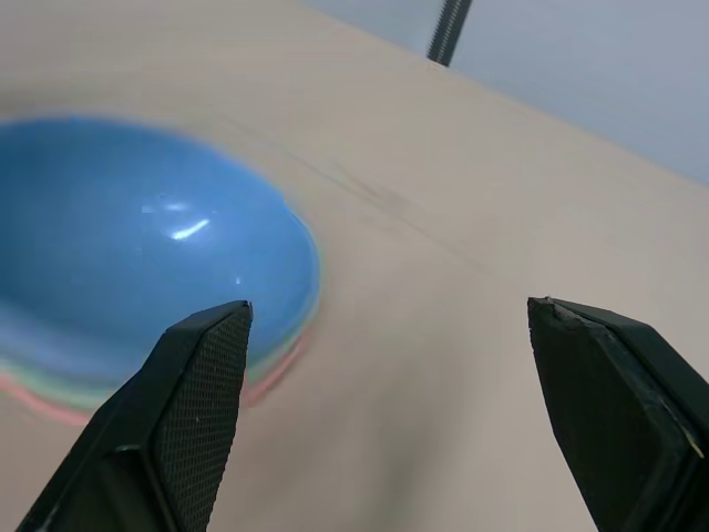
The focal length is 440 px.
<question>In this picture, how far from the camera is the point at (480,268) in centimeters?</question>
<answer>Roughly 31.9 cm.</answer>
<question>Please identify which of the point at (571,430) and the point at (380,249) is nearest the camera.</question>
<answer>The point at (571,430), I think.</answer>
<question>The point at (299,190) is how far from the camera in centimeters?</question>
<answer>Estimated at 33.1 cm.</answer>
